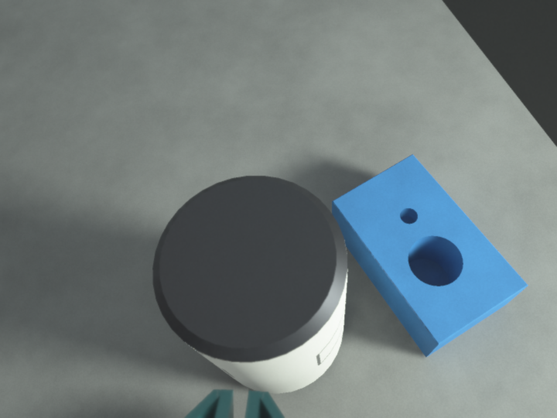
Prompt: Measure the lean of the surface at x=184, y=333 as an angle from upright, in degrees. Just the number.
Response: 45

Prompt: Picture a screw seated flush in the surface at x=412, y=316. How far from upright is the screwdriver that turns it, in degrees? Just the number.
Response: 89

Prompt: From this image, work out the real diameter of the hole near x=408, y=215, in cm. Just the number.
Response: 0.9

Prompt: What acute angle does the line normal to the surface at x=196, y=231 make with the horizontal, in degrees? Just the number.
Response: 90

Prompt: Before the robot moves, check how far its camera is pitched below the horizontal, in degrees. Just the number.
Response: 63

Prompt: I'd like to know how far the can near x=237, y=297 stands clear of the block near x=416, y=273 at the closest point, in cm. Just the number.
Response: 2.2

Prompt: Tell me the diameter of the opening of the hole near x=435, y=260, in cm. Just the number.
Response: 2.7

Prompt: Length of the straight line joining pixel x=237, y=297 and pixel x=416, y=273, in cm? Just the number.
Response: 14.4

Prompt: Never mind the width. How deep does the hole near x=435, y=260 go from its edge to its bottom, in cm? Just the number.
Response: 3.4

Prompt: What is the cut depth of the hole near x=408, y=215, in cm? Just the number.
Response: 1.0

